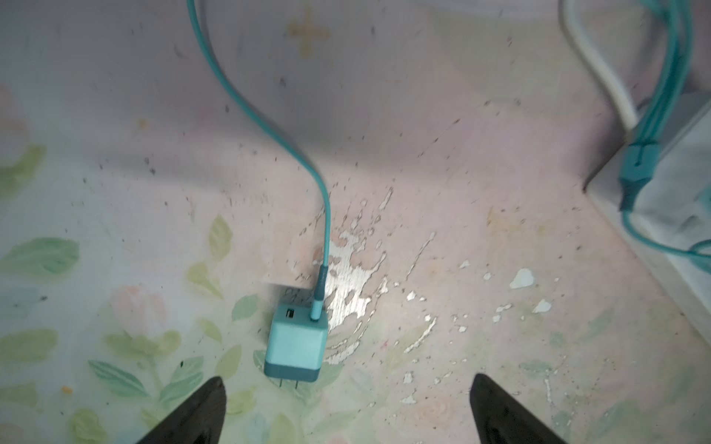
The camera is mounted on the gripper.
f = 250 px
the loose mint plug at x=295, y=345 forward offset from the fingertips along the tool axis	0.06 m
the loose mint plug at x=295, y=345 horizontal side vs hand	Left
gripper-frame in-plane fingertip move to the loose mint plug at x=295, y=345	0.04 m to the left; 0.05 m down
